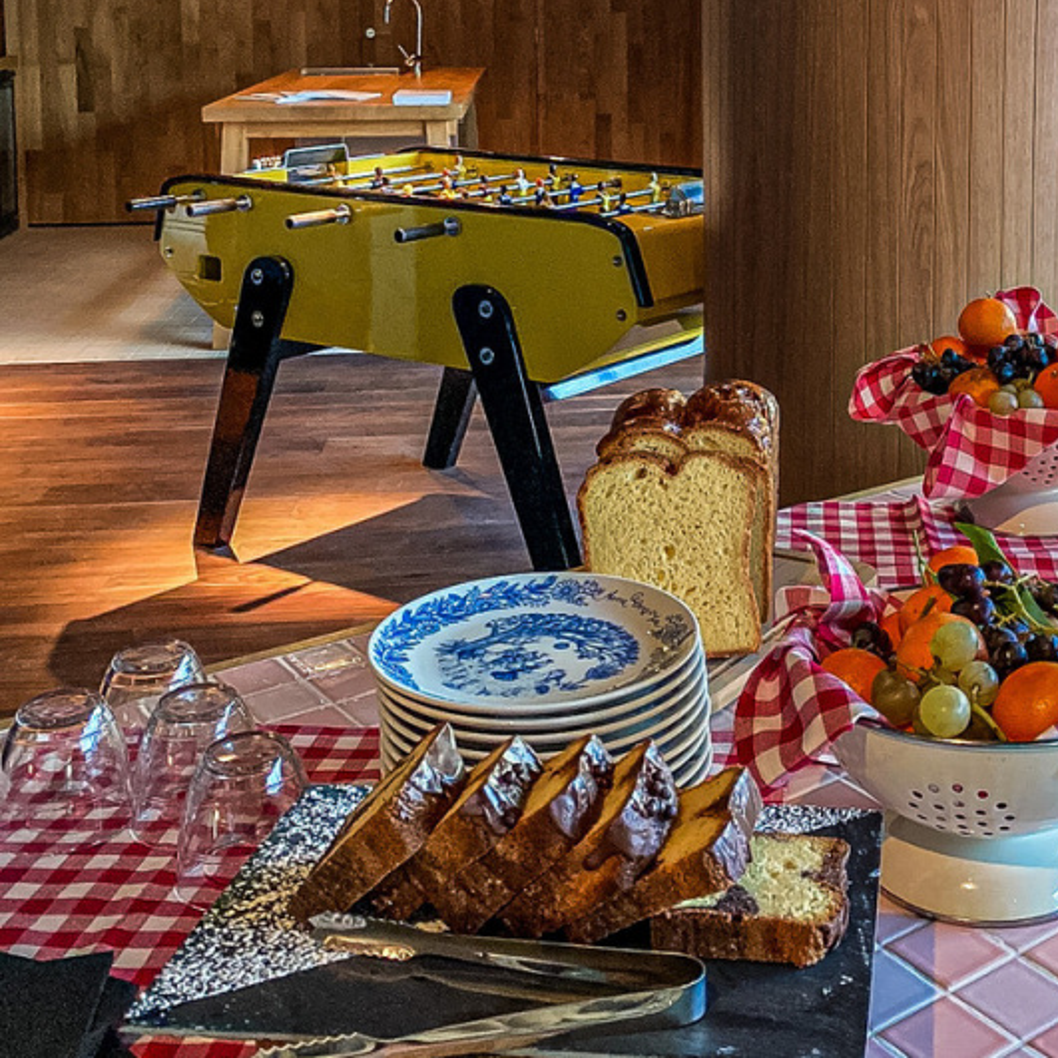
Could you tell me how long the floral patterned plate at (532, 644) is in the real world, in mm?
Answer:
Around 223 mm, longest side.
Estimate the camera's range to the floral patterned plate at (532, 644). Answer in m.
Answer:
Maybe 1.805 m.
